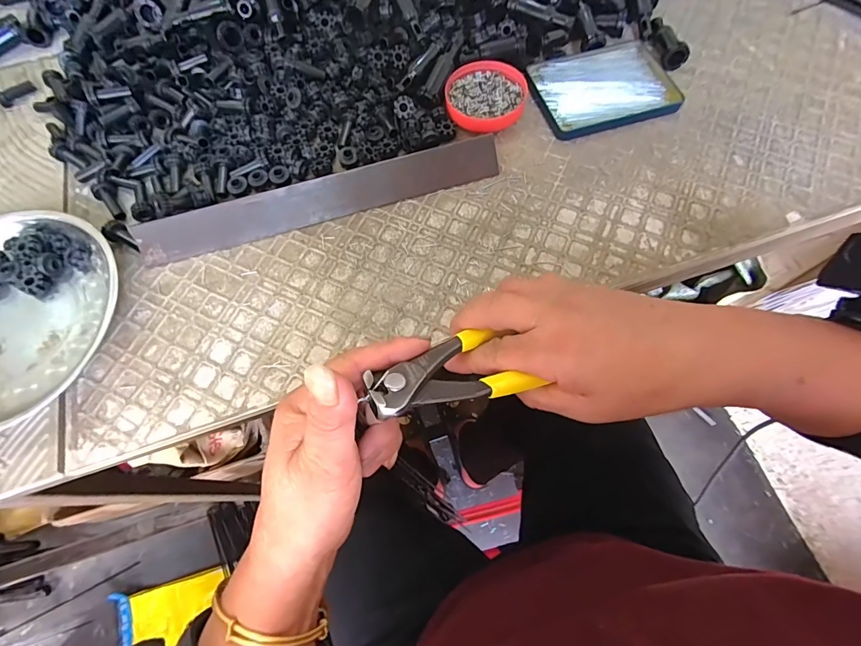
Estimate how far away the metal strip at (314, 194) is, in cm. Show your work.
Endpoints: (139, 248), (496, 154)
Real size ≈ 32.4 cm
Apparent size = sqrt((496 - 139)^2 + (248 - 154)^2) = 369 px
Focal length ≈ 420 px
Depth = focal length * real size / apparent size = 420 * 32.4 / 369 = 36.9 cm
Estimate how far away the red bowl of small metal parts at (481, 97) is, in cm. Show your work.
Endpoints: (444, 95), (528, 95)
Real size ≈ 8.2 cm
Apparent size = 528 - 444 = 84 px
Depth = focal length * real size / apparent size = 420 * 8.2 / 84 = 41.0 cm
